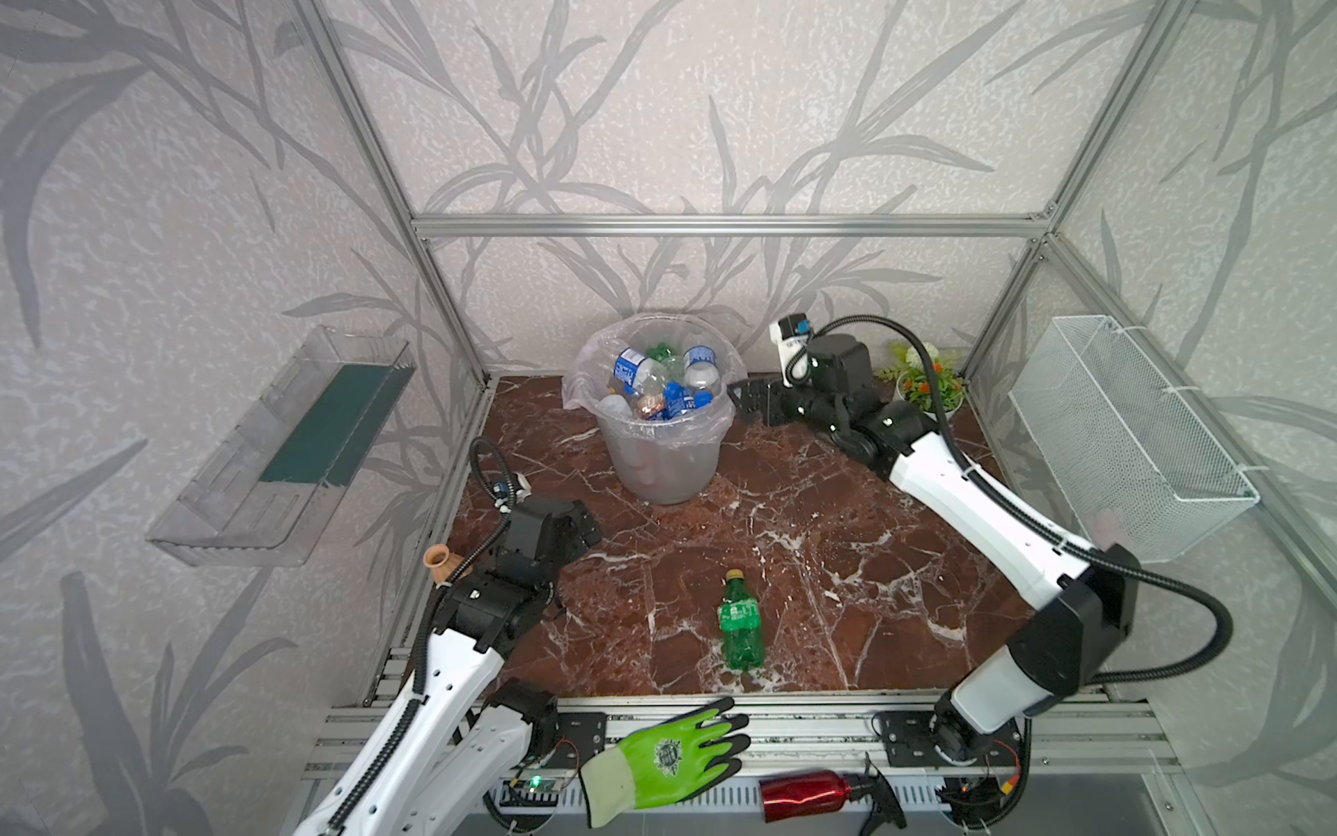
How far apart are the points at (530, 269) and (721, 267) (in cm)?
39.2
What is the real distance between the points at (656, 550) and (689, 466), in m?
0.17
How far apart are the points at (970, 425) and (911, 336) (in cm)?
63.0
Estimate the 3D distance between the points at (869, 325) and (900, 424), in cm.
14.7
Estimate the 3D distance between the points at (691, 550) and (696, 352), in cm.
36.4
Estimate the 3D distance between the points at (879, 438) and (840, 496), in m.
0.51
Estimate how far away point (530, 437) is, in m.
1.12
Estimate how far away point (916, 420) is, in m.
0.56
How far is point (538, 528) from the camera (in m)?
0.55
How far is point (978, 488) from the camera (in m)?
0.50
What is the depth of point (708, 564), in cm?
93.0
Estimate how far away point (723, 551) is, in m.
0.95
